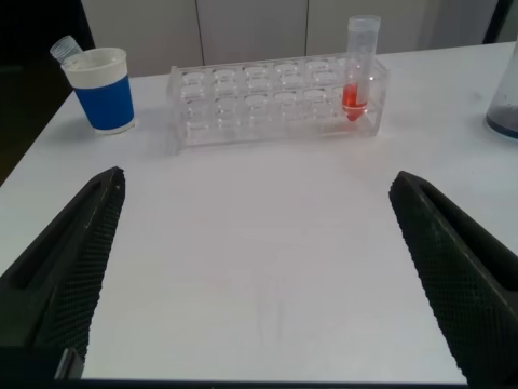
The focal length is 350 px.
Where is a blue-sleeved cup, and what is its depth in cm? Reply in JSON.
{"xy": [95, 69], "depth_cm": 39.9}
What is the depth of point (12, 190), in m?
0.392
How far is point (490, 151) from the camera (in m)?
0.366
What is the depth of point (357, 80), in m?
0.376
